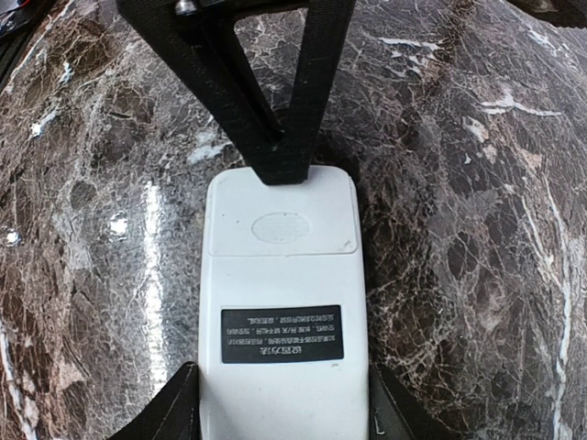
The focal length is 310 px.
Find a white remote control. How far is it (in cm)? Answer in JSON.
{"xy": [284, 361], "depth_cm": 8.6}
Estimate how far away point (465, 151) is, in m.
0.13
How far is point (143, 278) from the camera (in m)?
0.12
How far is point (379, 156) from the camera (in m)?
0.13
